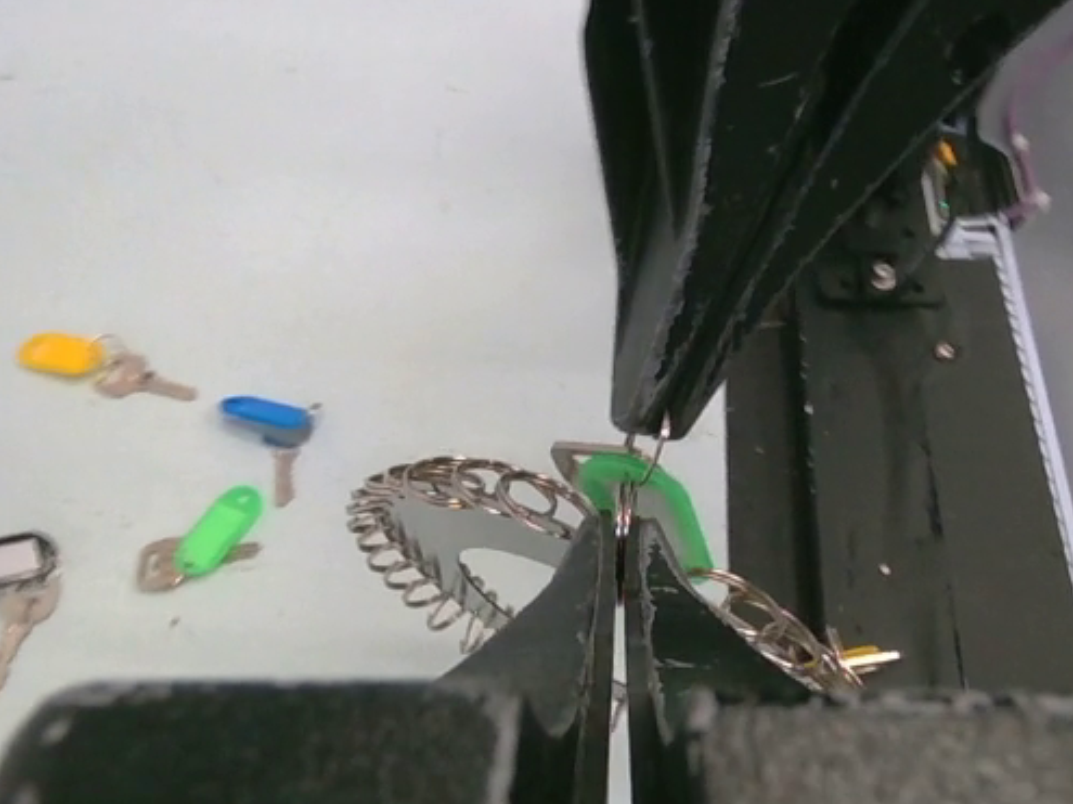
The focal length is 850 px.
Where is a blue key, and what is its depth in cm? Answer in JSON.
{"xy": [265, 415], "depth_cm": 41.2}
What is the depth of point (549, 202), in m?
0.505
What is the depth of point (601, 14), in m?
0.150
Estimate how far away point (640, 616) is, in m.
0.100
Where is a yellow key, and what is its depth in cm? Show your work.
Location: (61, 354)
Endpoints: (21, 347), (104, 362)
Apparent size = sqrt((104 - 21)^2 + (362 - 347)^2) = 84 px
Actual size ≈ 4.5 cm
Depth = focal length * actual size / apparent size = 850 * 4.5 / 84 = 45.5 cm
